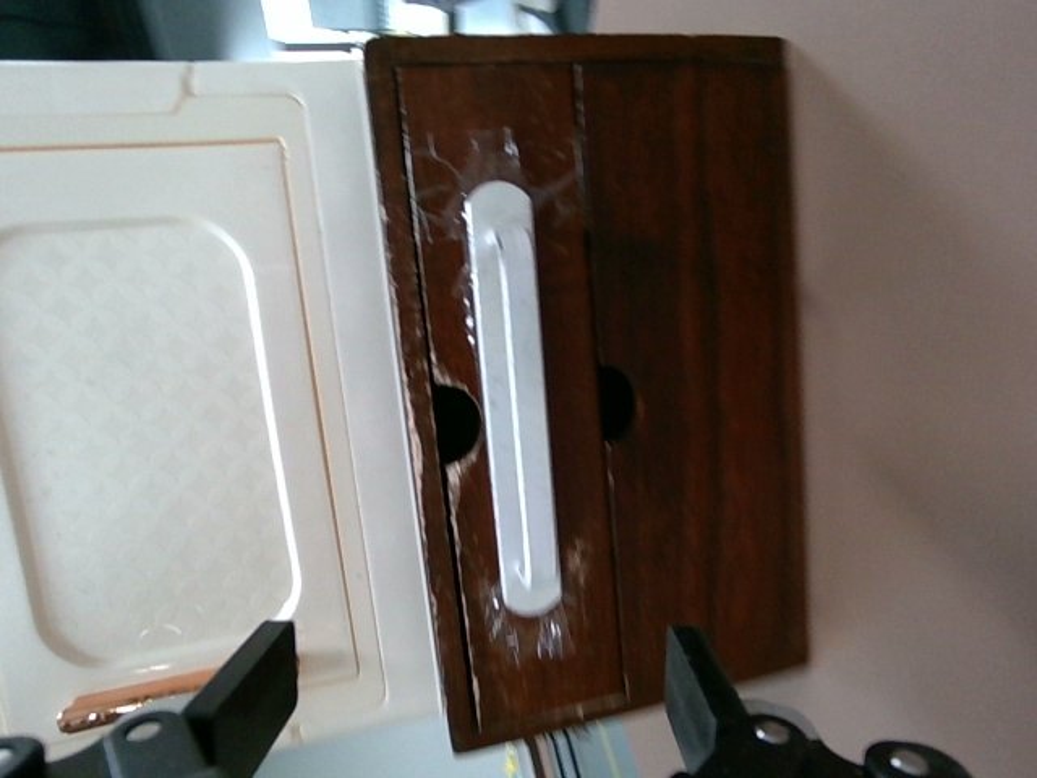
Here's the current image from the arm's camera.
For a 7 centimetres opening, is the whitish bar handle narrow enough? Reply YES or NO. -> YES
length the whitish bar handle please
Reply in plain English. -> Measured along its longest side, the whitish bar handle is about 21.5 centimetres.
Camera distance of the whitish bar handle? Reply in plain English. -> In this image, the depth of the whitish bar handle is roughly 30.0 centimetres.
